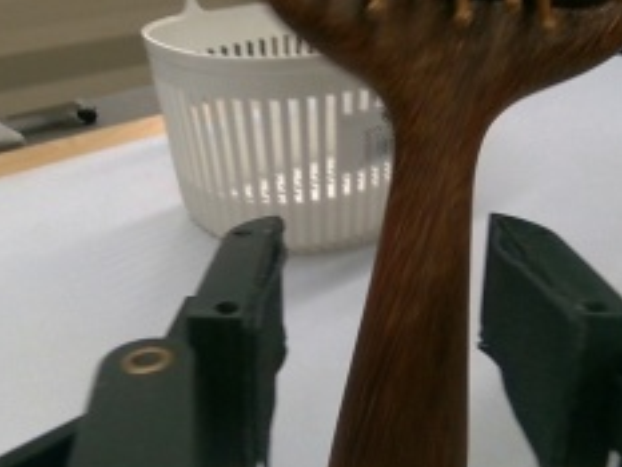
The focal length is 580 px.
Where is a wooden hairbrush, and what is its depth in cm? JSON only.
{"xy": [465, 4], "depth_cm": 9.1}
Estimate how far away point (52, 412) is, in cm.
21.2
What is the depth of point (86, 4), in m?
1.31
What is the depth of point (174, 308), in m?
0.26
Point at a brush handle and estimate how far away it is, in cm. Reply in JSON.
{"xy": [399, 460], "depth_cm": 9.1}
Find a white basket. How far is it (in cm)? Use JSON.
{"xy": [281, 132], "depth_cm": 25.6}
